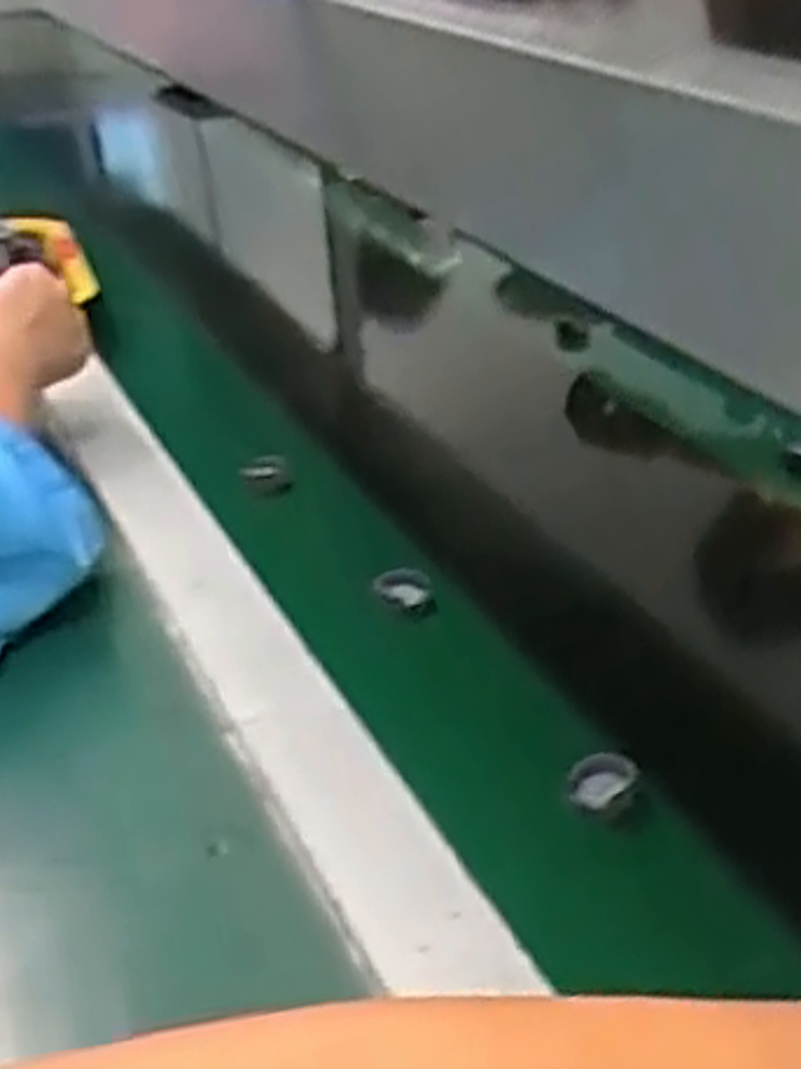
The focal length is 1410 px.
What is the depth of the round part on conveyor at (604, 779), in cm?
58.7
